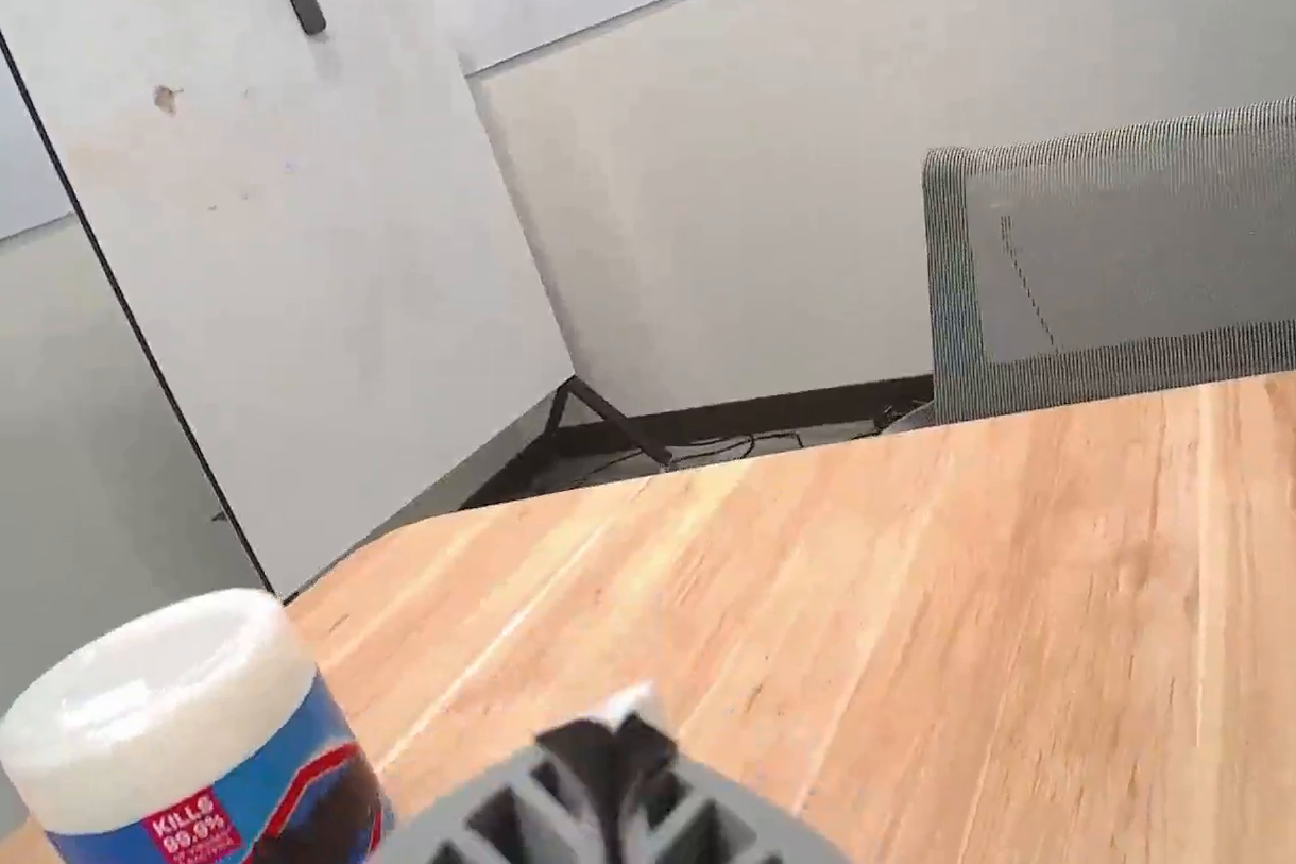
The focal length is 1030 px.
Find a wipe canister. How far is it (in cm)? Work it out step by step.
Location: (191, 764)
Opposite edges: (63, 857), (336, 704)
Span in pixels = sqrt((336 - 63)**2 + (857 - 704)**2) = 313 px
Actual span ~ 9.9 cm
Distance = focal length * actual span / span in pixels = 1030 * 9.9 / 313 = 32.6 cm
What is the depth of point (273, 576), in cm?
207.8
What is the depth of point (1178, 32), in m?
2.02
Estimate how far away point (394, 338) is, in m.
2.42
